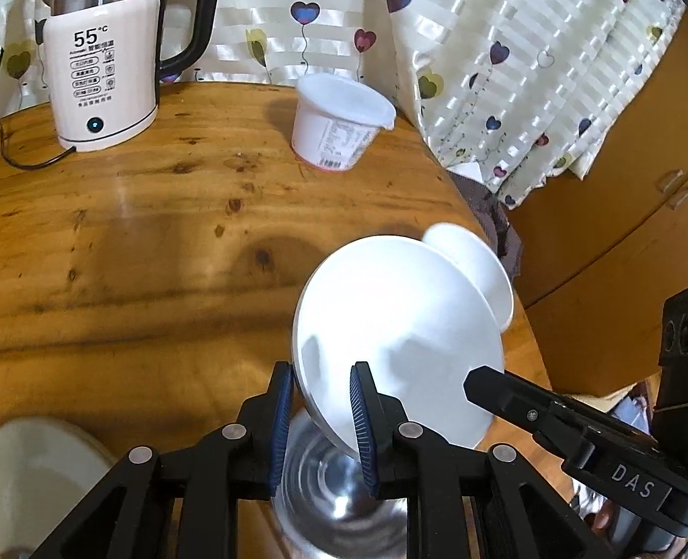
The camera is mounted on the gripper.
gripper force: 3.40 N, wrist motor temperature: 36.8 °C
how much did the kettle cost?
can't tell from the photo
What's the z-distance of the round wooden counter at x=119, y=258 from the camera?
About 8 inches.
What is the true 3D distance from the steel bowl at x=342, y=500 to the lidded tub at x=339, y=126?
It comes to 13 inches.
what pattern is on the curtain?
it has colorful heart-shaped balloons on strings over a pale striped fabric.
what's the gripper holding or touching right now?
looks like a white bowl
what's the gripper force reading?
3.40 N
Find the distance between the steel bowl at x=342, y=500 and the camera.
Somewhere near 7 inches.
